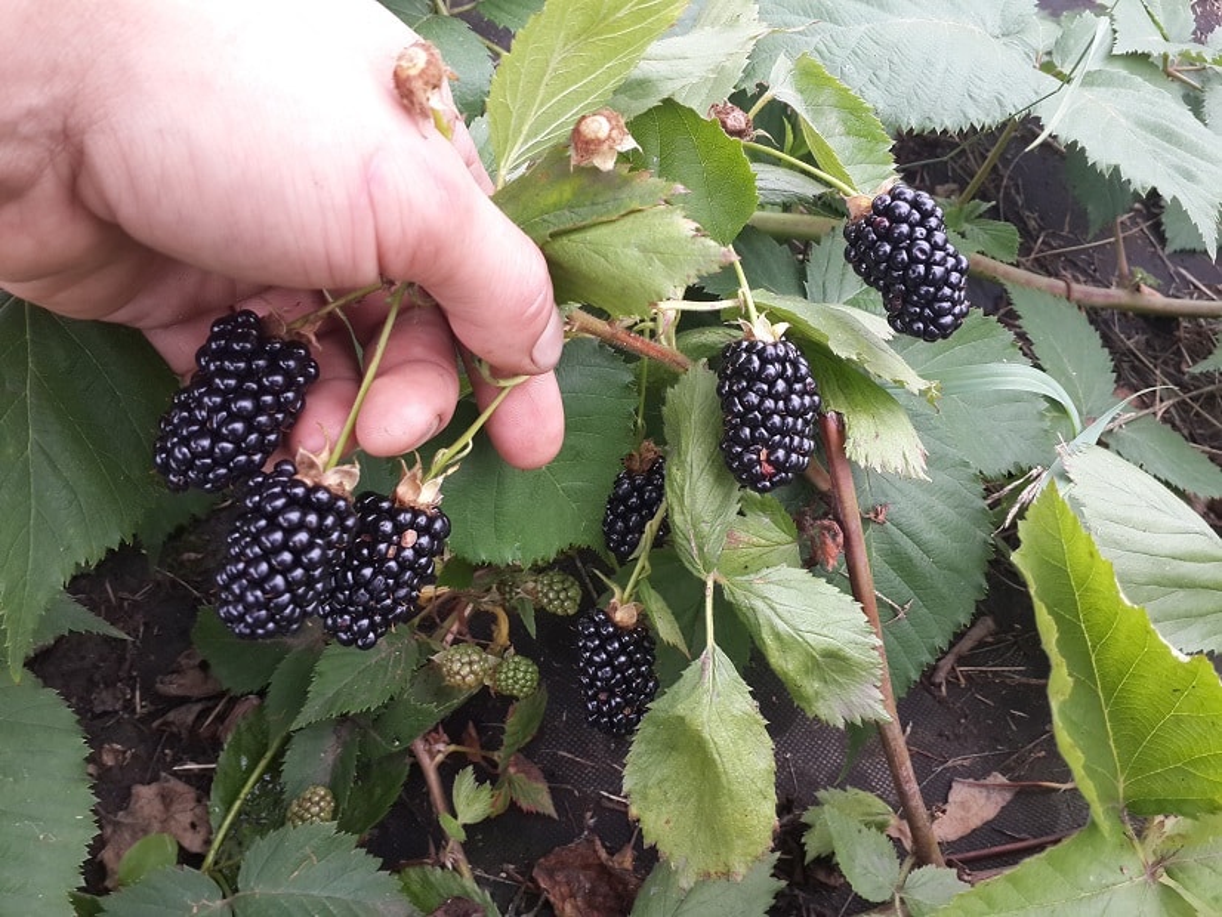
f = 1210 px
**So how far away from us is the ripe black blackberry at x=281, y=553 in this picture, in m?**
0.197 m

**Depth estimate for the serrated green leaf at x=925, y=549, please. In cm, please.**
30.0 cm

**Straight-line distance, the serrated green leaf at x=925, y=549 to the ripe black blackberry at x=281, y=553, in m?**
0.167 m

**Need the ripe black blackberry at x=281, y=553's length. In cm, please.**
2.7 cm

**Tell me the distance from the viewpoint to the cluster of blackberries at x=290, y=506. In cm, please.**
20.1 cm

